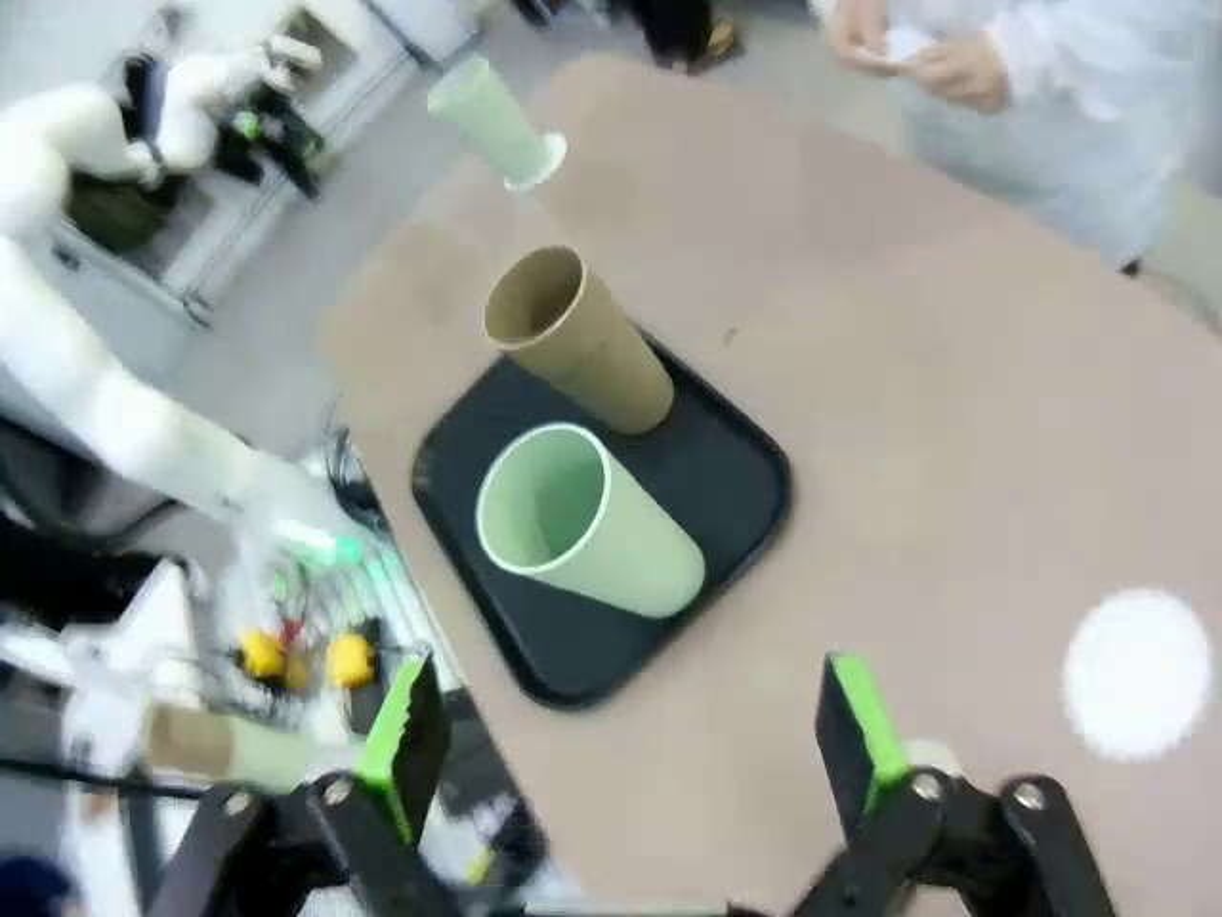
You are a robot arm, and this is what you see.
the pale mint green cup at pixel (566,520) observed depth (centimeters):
44.6
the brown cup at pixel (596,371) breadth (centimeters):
6.9
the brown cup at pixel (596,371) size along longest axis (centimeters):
16.7
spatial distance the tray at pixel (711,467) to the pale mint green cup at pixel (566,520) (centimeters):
13.1
